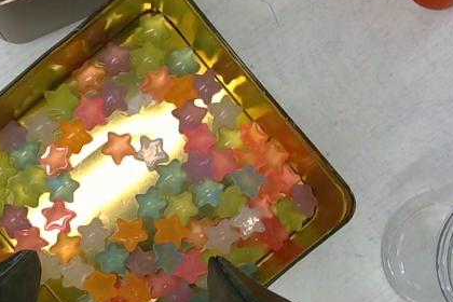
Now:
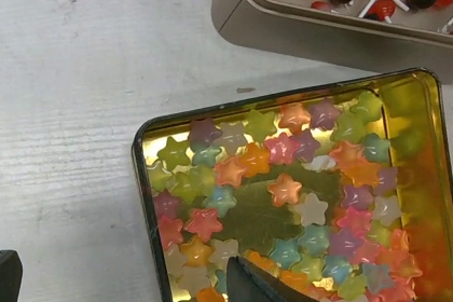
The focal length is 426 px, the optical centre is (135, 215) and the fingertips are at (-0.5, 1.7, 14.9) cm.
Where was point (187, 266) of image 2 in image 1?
[61, 264]
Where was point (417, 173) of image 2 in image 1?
[230, 62]
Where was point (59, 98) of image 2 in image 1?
out of view
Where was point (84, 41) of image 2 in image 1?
out of view
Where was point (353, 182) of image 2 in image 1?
[176, 105]
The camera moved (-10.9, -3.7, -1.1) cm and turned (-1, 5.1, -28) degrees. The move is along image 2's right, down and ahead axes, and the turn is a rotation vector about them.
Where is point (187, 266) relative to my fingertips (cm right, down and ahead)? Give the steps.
Match in image 1: (61, 264)
Lens distortion: small
Corrected for the turn = (61, 264) rotated by (1, -5.1, 28) degrees = (10, 207)
Parallax in x = 10 - 187 = -177 px
Pixels from centre = 10 - 135 = -125 px
Depth = (focal length * move right - pixels from centre * move ahead) / parallax = (426 * (-10.9) - (-125) * (-1.1)) / (-177) = (-4643.4 - 137.5) / (-177) = -4780.9 / (-177) = 27.0 cm
Right of the camera = (x - centre x) * depth / focal length = (187 - 135) * 27.0 / 426 = 3.3 cm
Down from the camera = (y - centre y) * depth / focal length = (266 - 215) * 27.0 / 426 = 3.2 cm
Offset = (right, down, depth) - fingertips = (3.3, 3.2, 27.0) - (-0.5, 1.7, 14.9) = (3.8, 1.5, 12.1) cm
If I closed now, would that point be between the fingertips? no
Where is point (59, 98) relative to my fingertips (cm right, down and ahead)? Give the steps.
Match in image 1: out of view, so can't triangulate
Estimated depth: about 26.9 cm
Right of the camera = (x - centre x) * depth / focal length = (59 - 135) * 26.9 / 426 = -4.8 cm
Down from the camera = (y - centre y) * depth / focal length = (98 - 215) * 26.9 / 426 = -7.4 cm
Offset = (right, down, depth) - fingertips = (-4.8, -7.4, 26.9) - (-0.5, 1.7, 14.9) = (-4.3, -9.1, 12.0) cm
If I closed now, would that point be between the fingertips? no
